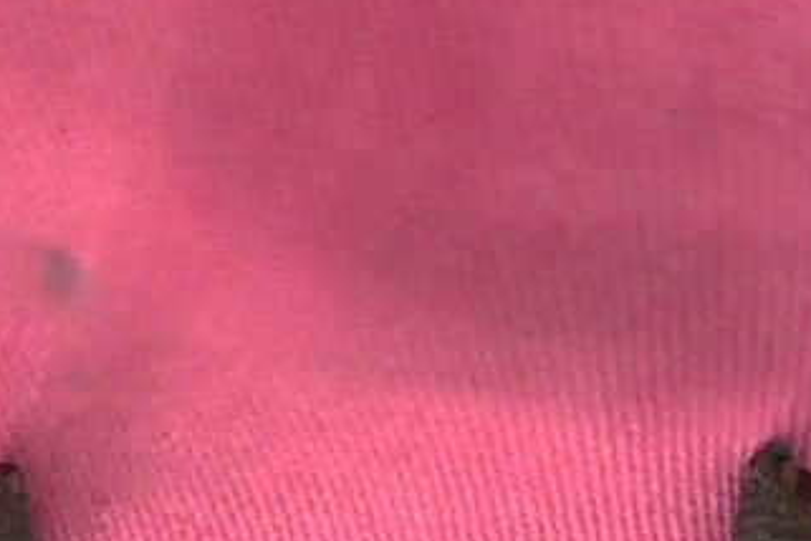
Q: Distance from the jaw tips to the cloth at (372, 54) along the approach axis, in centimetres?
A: It's 1.0 centimetres.
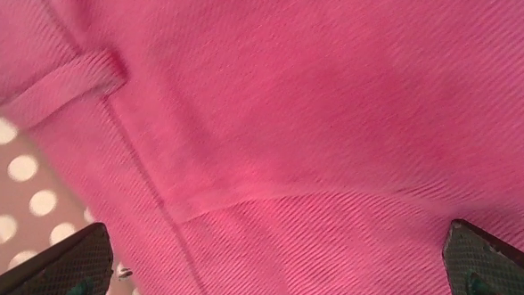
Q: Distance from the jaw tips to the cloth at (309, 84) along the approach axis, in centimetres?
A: It's 2.5 centimetres.
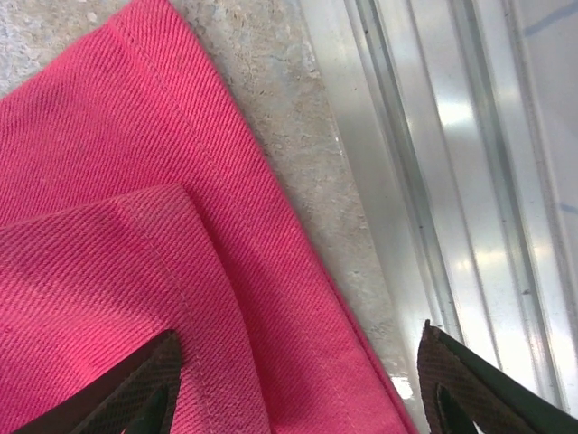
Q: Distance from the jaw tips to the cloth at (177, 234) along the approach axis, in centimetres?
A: It's 1.2 centimetres.
